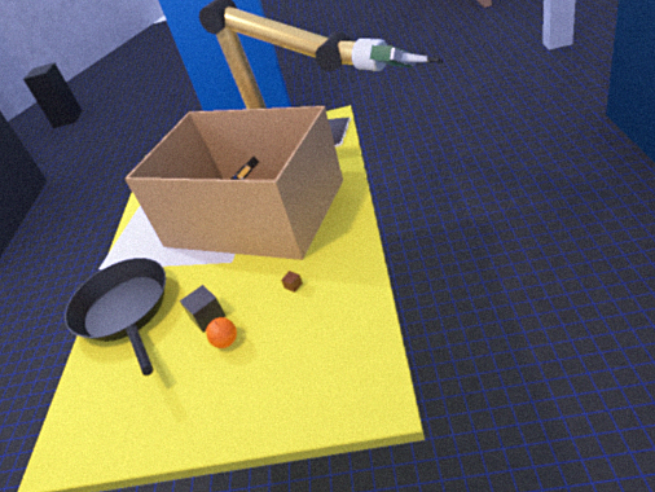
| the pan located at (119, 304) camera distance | 4.0 feet |
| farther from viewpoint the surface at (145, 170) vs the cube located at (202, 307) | the surface at (145, 170) |
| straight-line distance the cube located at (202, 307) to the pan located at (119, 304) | 0.9 feet |
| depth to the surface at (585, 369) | 5.1 feet |
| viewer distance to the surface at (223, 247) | 4.2 feet |
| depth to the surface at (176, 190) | 3.9 feet |
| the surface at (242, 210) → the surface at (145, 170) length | 1.0 feet |
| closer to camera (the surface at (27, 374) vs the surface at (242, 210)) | the surface at (242, 210) |
